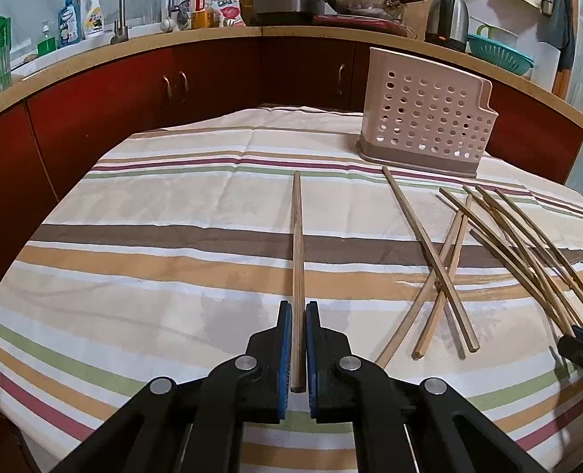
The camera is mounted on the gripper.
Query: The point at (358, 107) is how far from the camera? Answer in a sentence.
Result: By my estimate, the point at (358, 107) is 30.4 inches from the camera.
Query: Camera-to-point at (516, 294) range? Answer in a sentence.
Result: Looking through the camera, the point at (516, 294) is about 7.0 inches away.
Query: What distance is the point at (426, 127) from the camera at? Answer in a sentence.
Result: The distance between the lens and the point at (426, 127) is 11.4 inches.
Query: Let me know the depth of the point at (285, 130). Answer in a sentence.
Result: Along the camera's viewing axis, the point at (285, 130) is 15.6 inches out.
